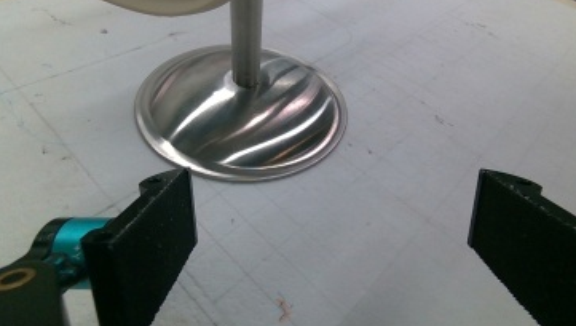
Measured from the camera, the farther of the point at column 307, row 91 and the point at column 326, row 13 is the point at column 326, row 13.
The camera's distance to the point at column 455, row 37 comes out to 36.1 cm.
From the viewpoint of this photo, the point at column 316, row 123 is 24.3 cm away.
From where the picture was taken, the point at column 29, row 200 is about 18.5 cm away.
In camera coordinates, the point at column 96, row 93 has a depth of 24.5 cm.
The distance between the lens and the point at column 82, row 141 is 21.5 cm.
